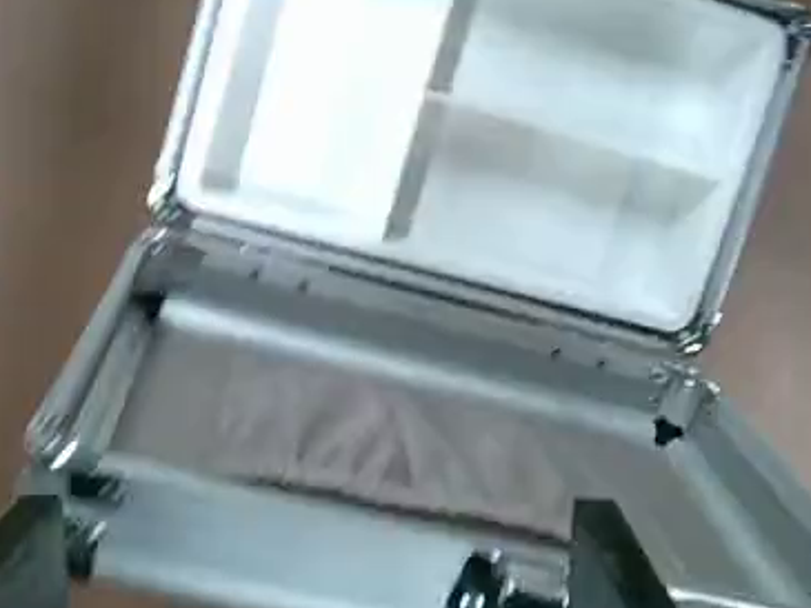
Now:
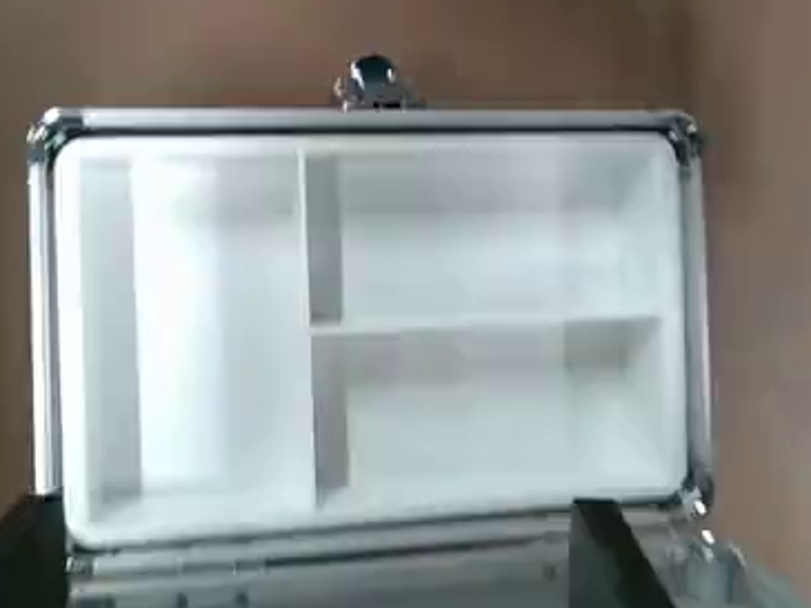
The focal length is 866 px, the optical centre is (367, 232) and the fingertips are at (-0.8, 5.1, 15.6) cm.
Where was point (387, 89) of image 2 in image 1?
out of view
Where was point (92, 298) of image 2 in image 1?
[250, 8]
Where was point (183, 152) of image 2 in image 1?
out of view
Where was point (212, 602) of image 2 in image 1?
[279, 280]
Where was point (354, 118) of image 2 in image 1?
out of view
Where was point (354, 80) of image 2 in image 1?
out of view
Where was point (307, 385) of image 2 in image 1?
[405, 138]
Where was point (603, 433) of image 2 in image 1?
[633, 266]
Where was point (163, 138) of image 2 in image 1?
out of view
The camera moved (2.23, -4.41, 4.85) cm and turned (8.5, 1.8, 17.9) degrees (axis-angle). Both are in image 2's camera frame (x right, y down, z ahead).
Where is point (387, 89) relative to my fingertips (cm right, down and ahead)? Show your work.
In image 1: out of view, so can't triangulate
Estimated depth ≈ 32.9 cm
Right of the camera = (x - centre x) * depth / focal length = (387 - 367) * 32.9 / 866 = 0.8 cm
Down from the camera = (y - centre y) * depth / focal length = (89 - 232) * 32.9 / 866 = -5.4 cm
Offset = (right, down, depth) - fingertips = (0.8, -5.4, 32.9) - (-0.8, 5.1, 15.6) = (1.6, -10.5, 17.3) cm
Between the fingers? no
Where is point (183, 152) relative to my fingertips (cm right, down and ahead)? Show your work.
In image 1: out of view, so can't triangulate
Estimated depth ≈ 30.2 cm
Right of the camera = (x - centre x) * depth / focal length = (183 - 367) * 30.2 / 866 = -6.4 cm
Down from the camera = (y - centre y) * depth / focal length = (152 - 232) * 30.2 / 866 = -2.8 cm
Offset = (right, down, depth) - fingertips = (-6.4, -2.8, 30.2) - (-0.8, 5.1, 15.6) = (-5.6, -7.9, 14.6) cm
Between the fingers? no
